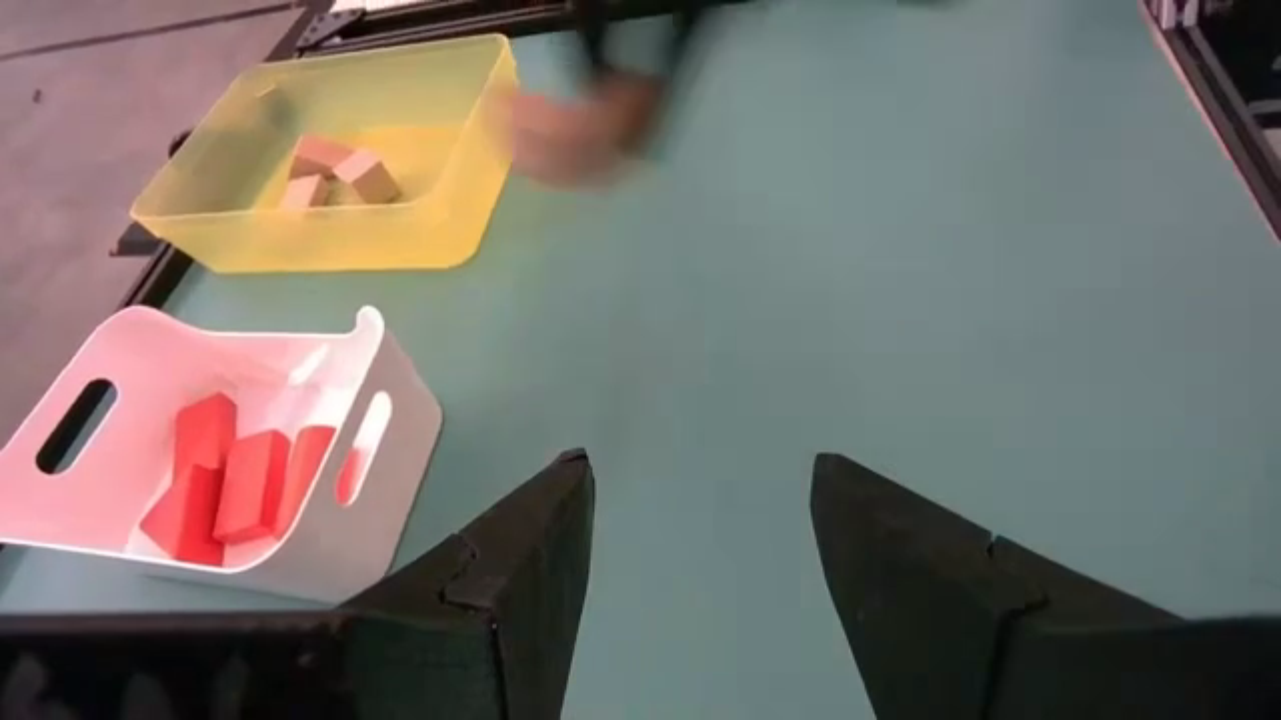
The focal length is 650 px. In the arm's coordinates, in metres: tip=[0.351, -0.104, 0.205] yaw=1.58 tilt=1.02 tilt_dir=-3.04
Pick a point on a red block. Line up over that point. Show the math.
Red block: pixel (261, 451)
Spot straight below the gripper: (749, 708)
Error right in the image ≈ -0.270 m
Error up in the image ≈ 0.141 m
Image right, in the arm's axes = (cos(yaw), sin(yaw)) = (cos(1.58), sin(1.58)) = (-0.009, 1.000)
Image up, in the arm's axes = (-sin(yaw), cos(yaw)) = (-1.000, -0.009)
Move = error right × image right + error up × image up = -0.270 × (-0.009, 1.000) + 0.141 × (-1.000, -0.009) = (-0.139, -0.271) m
Goal = tip + move = (0.351, -0.104) + (-0.139, -0.271) = (0.212, -0.375) m
Length of the move = √((-0.139)² + (-0.271)²) = 0.305 m
Lined up to begin with (within 0.02 m)? 0.305 ≥ 0.02, so no
